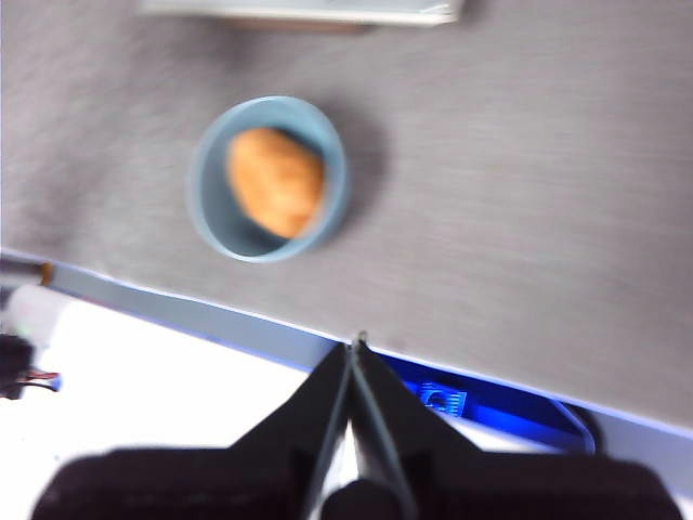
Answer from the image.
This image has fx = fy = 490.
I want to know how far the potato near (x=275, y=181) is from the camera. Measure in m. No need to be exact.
about 0.34 metres
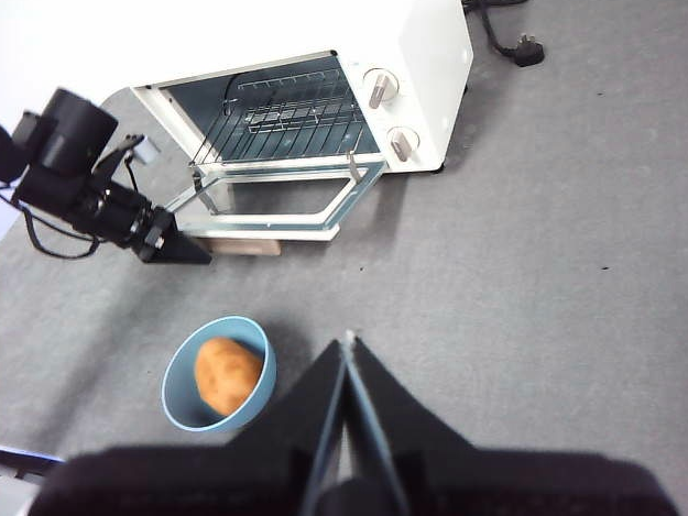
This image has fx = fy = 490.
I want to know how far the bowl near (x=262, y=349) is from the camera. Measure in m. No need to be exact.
about 0.53 metres
